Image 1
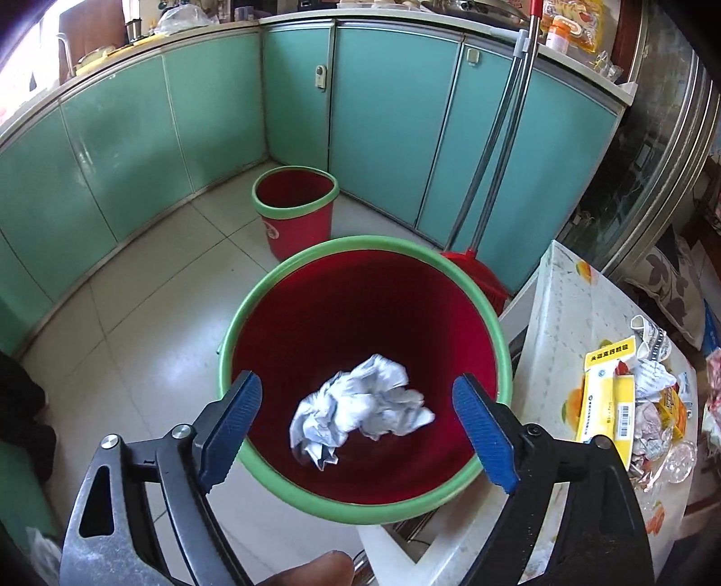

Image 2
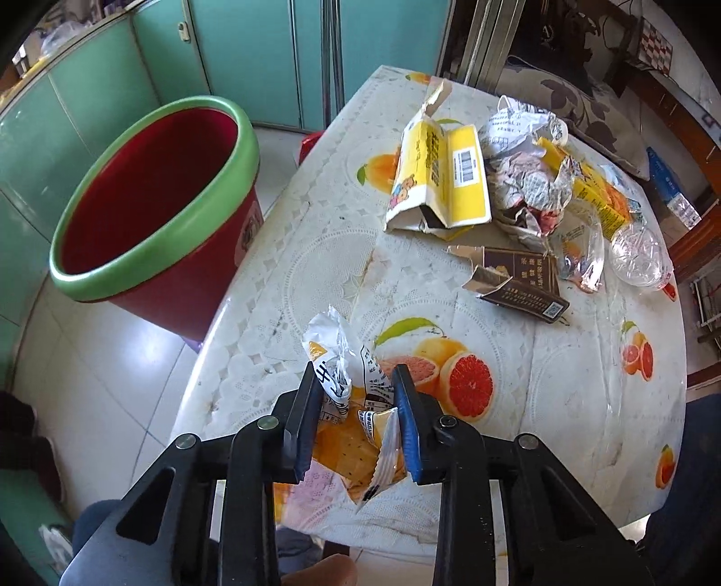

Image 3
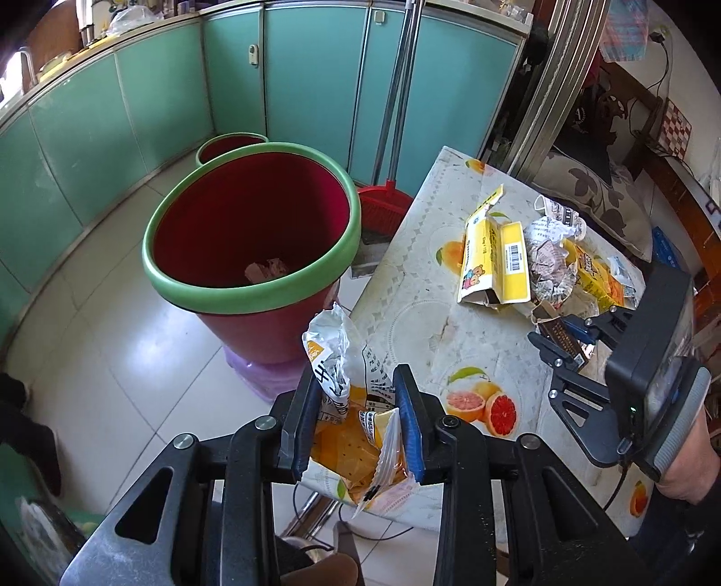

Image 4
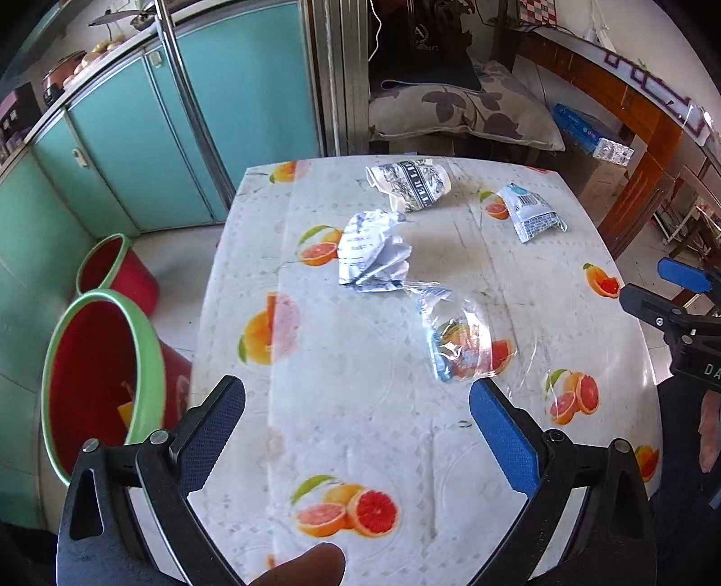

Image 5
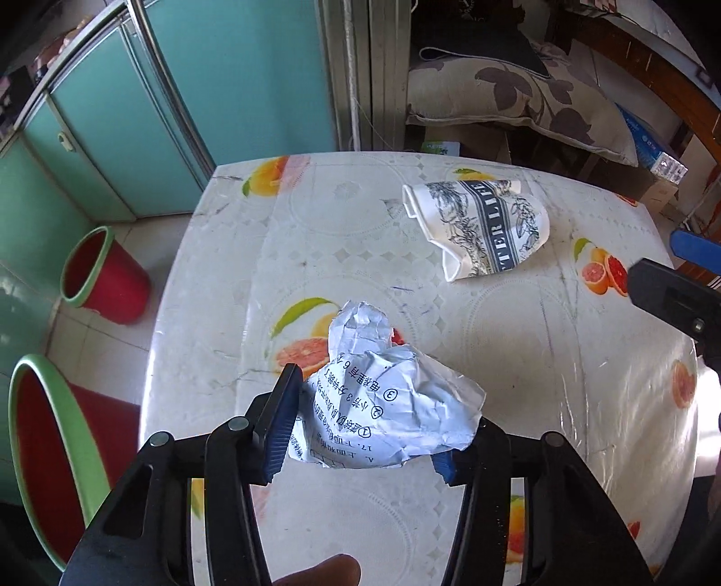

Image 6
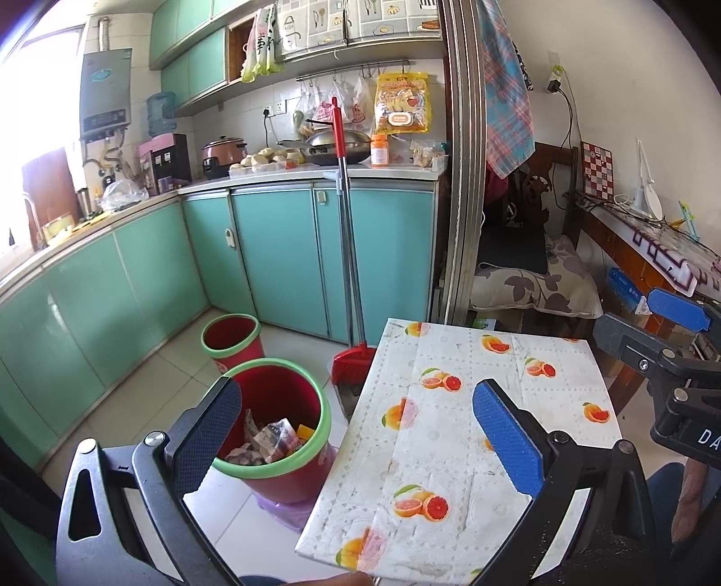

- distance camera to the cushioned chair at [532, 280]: 74.4 cm.
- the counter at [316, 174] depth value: 84.4 cm.
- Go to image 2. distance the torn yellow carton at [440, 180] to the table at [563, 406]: 18.5 cm.
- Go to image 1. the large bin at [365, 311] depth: 33.0 cm.
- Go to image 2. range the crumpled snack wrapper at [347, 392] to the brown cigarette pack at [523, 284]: 11.9 cm.
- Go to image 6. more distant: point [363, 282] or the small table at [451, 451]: Point [363, 282].
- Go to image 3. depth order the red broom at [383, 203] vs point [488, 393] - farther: The red broom at [383, 203].
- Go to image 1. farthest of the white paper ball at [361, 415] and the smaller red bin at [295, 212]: The smaller red bin.
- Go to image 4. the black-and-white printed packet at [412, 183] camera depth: 29.6 cm.
